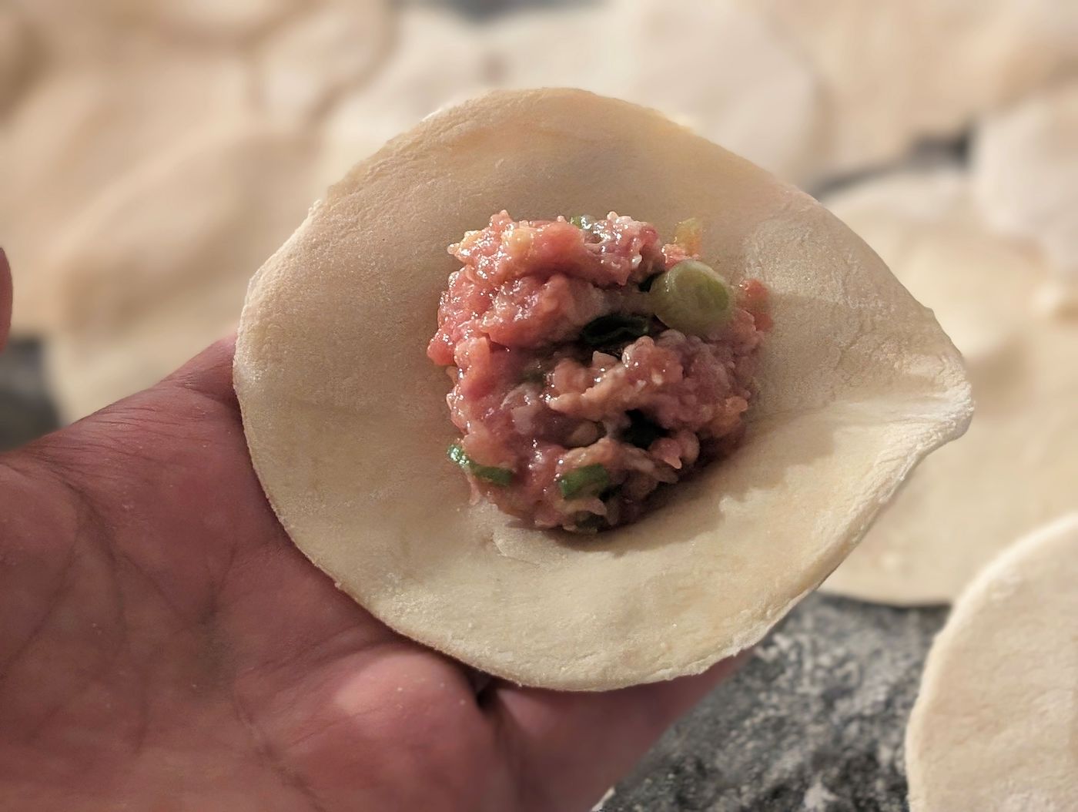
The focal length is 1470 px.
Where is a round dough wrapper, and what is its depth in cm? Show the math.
Position in the image: (396, 418)
Edges: (235, 364), (952, 434)
Size in the image = sqrt((952 - 235)^2 + (434 - 364)^2) = 720 px
Physical size ≈ 9.6 cm
Distance = focal length * physical size / size in the image = 1470 * 9.6 / 720 = 19.6 cm
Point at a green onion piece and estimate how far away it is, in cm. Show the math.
Position in the image: (692, 299)
Edges: (654, 285), (732, 313)
Size in the image = sqrt((732 - 654)^2 + (313 - 285)^2) = 83 px
Physical size ≈ 1.1 cm
Distance = focal length * physical size / size in the image = 1470 * 1.1 / 83 = 19.5 cm
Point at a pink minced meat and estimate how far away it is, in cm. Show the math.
Position in the image: (577, 383)
Edges: (450, 250), (719, 454)
Size in the image = sqrt((719 - 450)^2 + (454 - 250)^2) = 338 px
Physical size ≈ 4.4 cm
Distance = focal length * physical size / size in the image = 1470 * 4.4 / 338 = 19.1 cm
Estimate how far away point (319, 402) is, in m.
0.197
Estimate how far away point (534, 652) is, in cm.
18.3
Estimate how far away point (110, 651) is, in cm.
18.4
